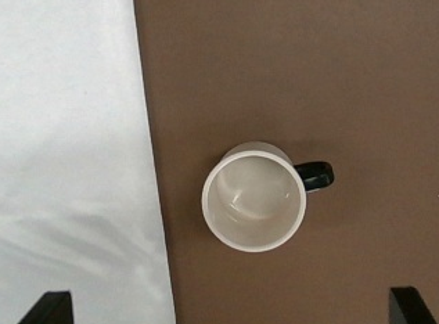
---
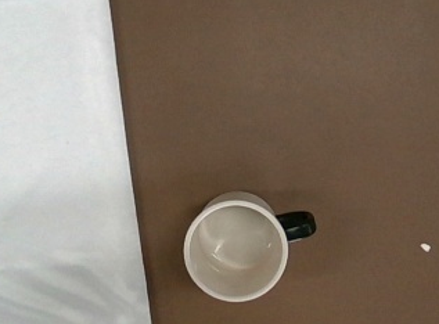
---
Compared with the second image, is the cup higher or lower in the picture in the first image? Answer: higher
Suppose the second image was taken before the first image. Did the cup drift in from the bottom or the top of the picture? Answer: the bottom
